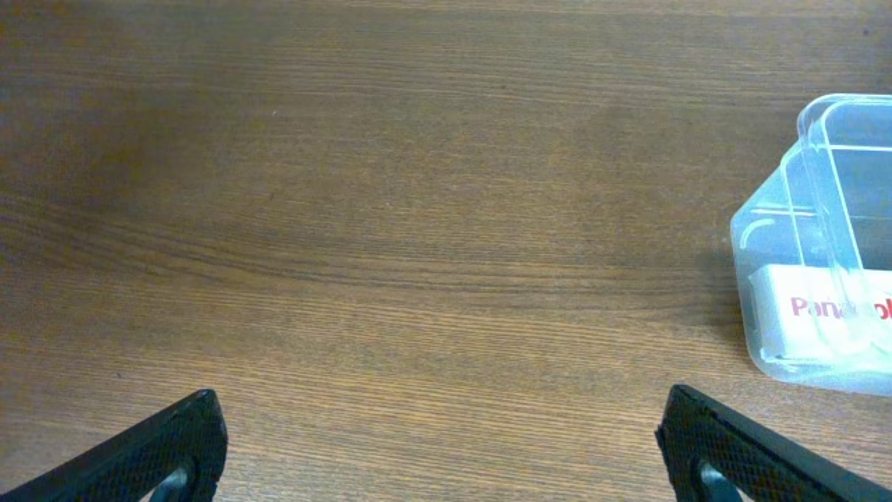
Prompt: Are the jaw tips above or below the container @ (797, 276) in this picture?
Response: below

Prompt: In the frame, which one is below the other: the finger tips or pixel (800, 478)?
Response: pixel (800, 478)

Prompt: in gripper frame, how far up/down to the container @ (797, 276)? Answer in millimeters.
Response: 53 millimeters down

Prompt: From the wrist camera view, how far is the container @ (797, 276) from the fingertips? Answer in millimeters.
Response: 259 millimeters

